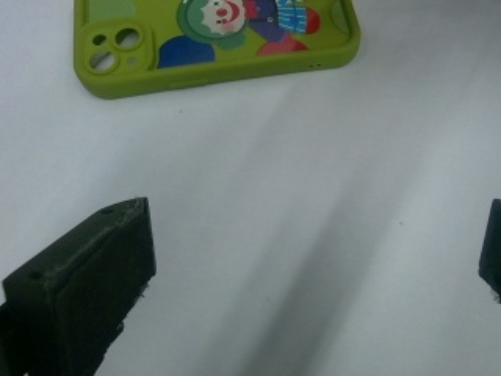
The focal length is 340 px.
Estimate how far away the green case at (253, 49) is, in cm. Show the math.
Physical span ≈ 14.7 cm
Edges: (74, 49), (357, 49)
Apparent span = 357 − 74 = 283 px
Depth = focal length × physical span ÷ apparent span = 340 × 14.7 ÷ 283 = 17.7 cm
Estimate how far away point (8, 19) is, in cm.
19.0
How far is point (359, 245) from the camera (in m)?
0.162
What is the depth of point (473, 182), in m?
0.174
